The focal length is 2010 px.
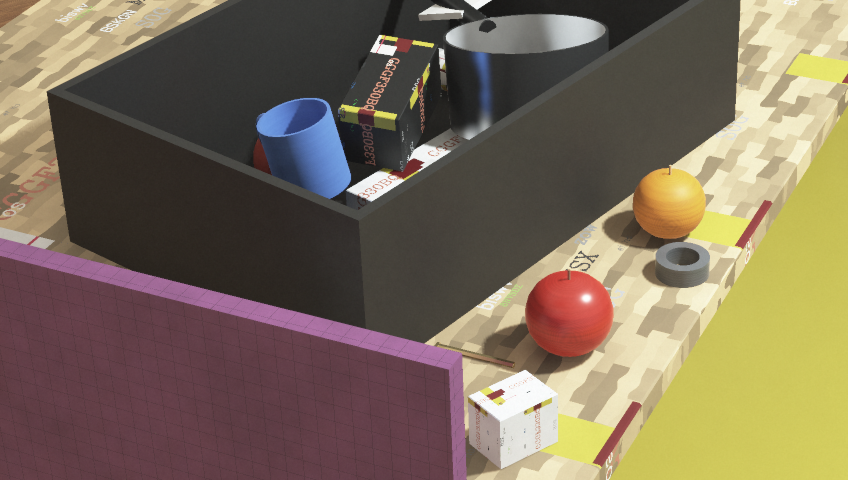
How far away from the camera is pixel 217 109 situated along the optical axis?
210.7 cm

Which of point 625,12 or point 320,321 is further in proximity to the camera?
point 625,12

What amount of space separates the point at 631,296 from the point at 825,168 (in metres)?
1.497

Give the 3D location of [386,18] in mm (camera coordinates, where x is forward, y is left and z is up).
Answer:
(2281, 43, 251)

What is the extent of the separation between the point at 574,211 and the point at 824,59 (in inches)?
18.63

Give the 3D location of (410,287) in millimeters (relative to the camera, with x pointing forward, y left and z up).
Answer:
(1795, 12, -42)

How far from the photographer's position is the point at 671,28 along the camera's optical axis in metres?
2.006

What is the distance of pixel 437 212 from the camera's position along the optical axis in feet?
5.872

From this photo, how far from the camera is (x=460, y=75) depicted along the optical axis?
2028 mm

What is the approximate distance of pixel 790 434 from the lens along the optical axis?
2712 millimetres

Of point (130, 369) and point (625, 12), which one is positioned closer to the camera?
point (130, 369)

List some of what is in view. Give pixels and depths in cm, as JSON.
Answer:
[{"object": "pot", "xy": [511, 75], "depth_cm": 199.2}]

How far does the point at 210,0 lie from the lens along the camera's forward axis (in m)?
2.485

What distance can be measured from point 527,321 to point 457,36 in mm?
424

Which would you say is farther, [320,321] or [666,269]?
[666,269]

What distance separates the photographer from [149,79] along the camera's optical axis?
2014mm

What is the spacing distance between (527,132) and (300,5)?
40.3 centimetres

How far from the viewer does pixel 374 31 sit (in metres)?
2.271
